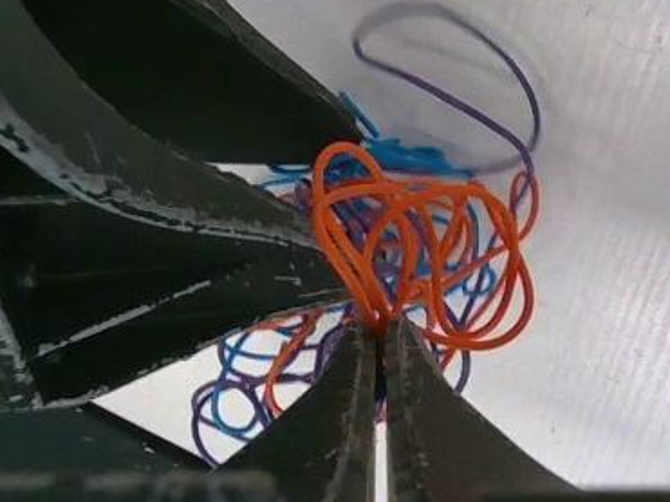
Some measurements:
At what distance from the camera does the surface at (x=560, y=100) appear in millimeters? 211 mm
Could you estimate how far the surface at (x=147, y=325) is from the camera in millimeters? 161 mm
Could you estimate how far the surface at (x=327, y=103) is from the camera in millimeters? 193 mm
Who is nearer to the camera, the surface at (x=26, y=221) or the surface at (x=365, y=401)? the surface at (x=365, y=401)
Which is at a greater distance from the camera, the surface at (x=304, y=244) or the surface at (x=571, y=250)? the surface at (x=571, y=250)
